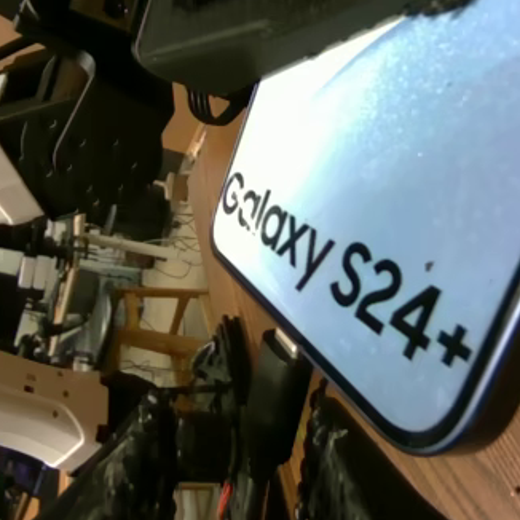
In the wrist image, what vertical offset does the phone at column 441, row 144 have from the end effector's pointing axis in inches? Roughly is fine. 2 inches up.
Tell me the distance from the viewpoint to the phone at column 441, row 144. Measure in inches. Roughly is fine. 2 inches.
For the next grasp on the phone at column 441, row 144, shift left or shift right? Right.
